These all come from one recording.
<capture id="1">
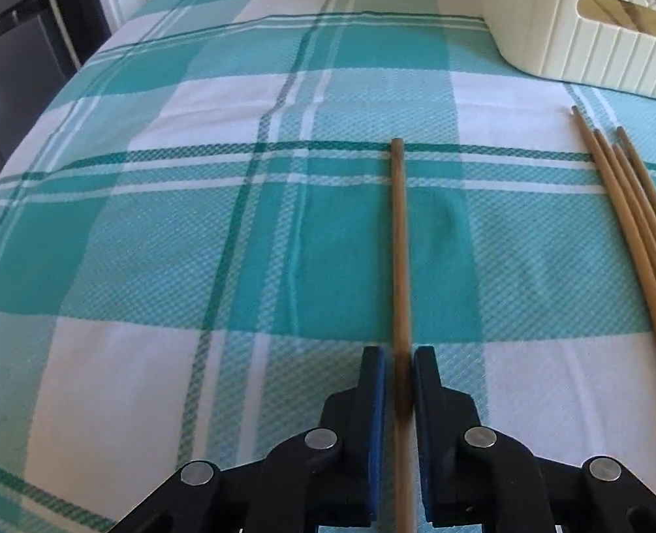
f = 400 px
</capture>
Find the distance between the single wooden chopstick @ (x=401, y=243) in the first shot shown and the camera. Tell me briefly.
15.0cm from the camera.

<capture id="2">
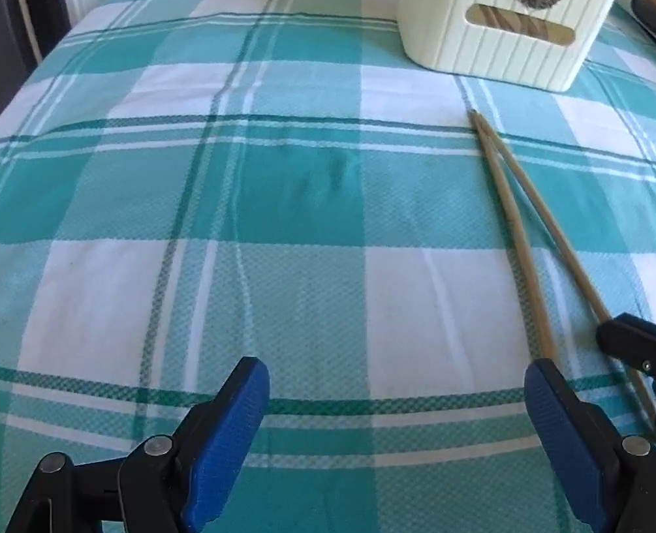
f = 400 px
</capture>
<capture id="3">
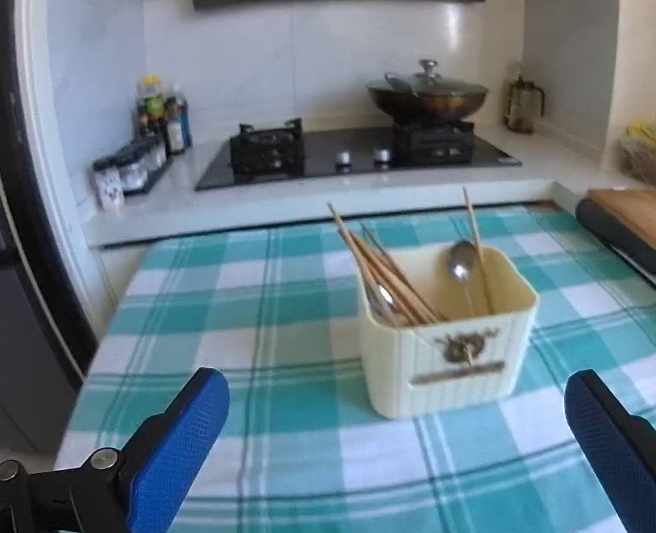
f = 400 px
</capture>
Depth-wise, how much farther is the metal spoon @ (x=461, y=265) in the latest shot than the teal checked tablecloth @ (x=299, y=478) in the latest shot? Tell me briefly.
Estimated 8.4cm.

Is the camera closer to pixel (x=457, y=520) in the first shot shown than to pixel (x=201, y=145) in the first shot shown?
Yes

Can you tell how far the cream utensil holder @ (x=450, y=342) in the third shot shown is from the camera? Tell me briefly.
Estimated at 33.1cm.

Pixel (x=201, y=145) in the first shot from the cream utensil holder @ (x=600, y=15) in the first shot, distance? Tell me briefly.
Somewhere around 23.9cm.

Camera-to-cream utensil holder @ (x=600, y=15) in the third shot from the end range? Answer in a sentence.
I'd say 16.0cm.

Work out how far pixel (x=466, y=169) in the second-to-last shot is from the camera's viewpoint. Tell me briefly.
Depth: 22.9cm.

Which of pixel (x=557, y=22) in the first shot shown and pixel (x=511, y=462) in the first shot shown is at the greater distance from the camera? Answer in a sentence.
That's pixel (x=557, y=22) in the first shot shown.

